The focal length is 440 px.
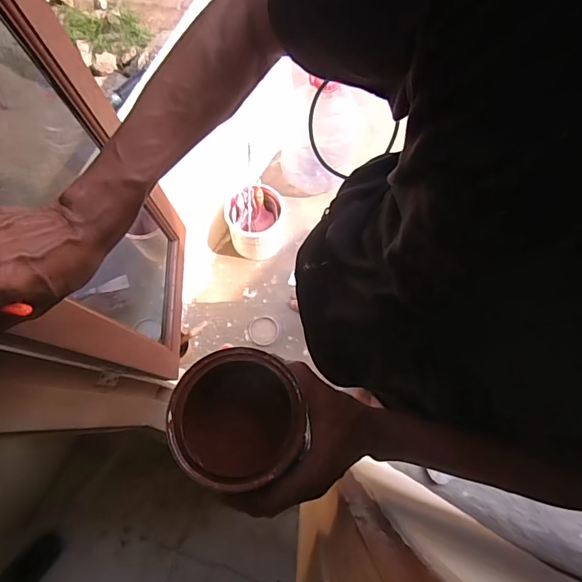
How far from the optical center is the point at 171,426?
0.33 m

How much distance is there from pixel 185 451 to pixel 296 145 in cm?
138.1

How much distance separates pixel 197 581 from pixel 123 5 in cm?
215.1

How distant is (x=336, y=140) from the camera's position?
1279 millimetres

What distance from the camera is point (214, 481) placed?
1.030 ft

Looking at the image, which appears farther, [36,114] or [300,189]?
[300,189]

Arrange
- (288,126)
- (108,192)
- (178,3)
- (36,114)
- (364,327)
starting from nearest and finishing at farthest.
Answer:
(108,192)
(364,327)
(36,114)
(288,126)
(178,3)

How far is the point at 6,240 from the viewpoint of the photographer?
290mm

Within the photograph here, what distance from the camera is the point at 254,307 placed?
4.619 ft

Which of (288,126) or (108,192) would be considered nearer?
(108,192)

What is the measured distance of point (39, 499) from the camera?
1281 mm

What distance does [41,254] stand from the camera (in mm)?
304

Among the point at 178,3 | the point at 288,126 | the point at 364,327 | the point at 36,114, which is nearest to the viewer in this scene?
the point at 364,327

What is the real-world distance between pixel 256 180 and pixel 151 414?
0.94 m

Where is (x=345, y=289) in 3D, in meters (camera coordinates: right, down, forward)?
(0.060, -0.002, 0.482)

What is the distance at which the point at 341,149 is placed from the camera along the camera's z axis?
129.2cm

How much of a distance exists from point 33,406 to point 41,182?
814 millimetres

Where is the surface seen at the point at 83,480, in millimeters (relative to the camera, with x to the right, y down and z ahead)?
(-646, 590, 1363)

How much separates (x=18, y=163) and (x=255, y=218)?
2.165 ft

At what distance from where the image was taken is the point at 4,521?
48.34 inches

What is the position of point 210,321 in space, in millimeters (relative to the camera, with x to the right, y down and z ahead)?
(-254, 97, 1384)

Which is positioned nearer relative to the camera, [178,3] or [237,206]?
[237,206]

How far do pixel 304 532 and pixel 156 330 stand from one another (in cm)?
108.7
